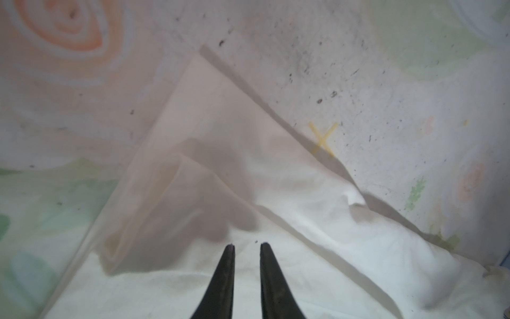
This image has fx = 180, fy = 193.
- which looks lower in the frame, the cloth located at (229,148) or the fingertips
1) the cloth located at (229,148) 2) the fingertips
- 2)
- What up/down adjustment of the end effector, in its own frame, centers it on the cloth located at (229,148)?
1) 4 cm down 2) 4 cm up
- 2)
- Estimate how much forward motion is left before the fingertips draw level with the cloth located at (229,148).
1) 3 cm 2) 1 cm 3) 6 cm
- 1)
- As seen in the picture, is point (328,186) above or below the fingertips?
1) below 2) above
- 2)
